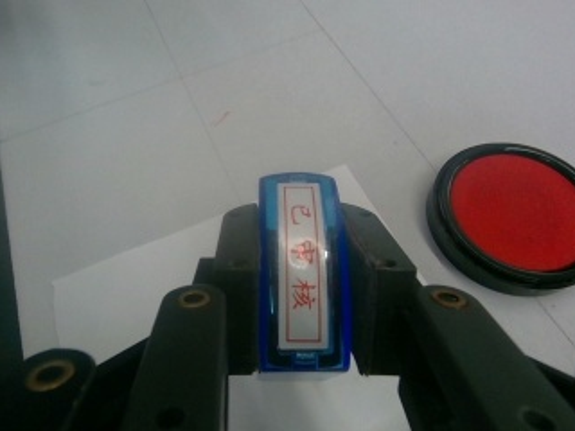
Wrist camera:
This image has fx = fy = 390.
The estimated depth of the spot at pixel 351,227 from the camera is 9.0 centimetres.
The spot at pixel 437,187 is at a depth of 17.6 centimetres.
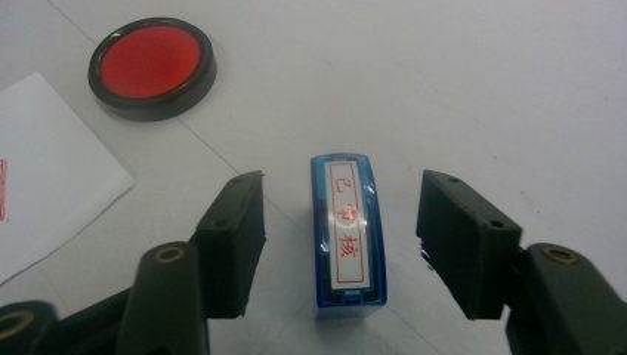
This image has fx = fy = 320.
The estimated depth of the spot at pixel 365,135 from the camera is 17.0 centimetres.
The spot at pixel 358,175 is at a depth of 9.8 centimetres.
